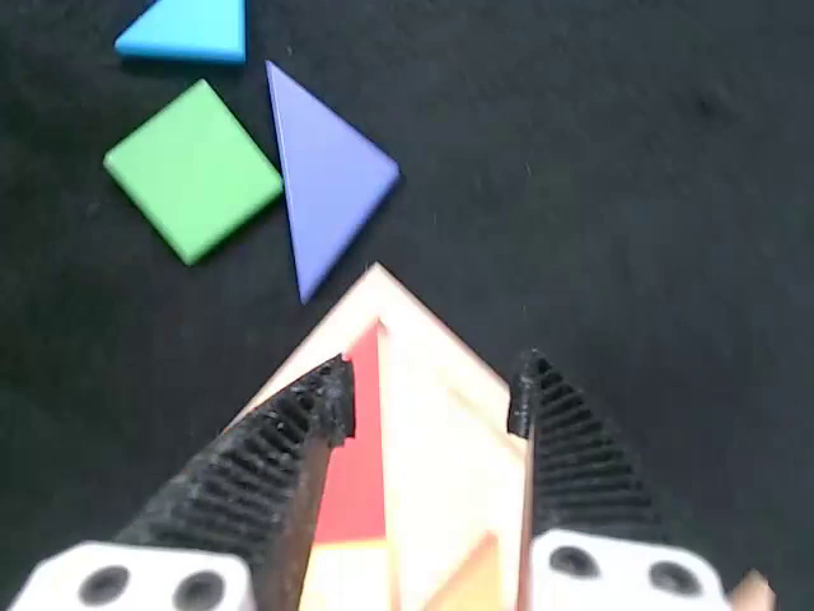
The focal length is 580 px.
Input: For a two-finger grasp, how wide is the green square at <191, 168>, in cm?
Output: 3.8 cm
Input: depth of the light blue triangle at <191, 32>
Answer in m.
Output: 0.166 m
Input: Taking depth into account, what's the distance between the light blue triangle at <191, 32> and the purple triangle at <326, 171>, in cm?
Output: 5.4 cm
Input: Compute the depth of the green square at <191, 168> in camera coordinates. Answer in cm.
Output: 16.8 cm
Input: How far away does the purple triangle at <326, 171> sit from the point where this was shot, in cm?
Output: 17.9 cm
